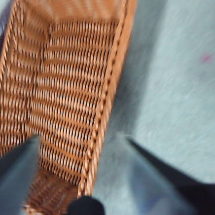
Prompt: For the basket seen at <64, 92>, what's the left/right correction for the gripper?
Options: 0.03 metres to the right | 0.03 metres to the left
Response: 0.03 metres to the left

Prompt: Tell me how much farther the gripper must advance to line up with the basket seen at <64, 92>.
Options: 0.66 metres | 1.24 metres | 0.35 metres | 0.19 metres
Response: 0.19 metres

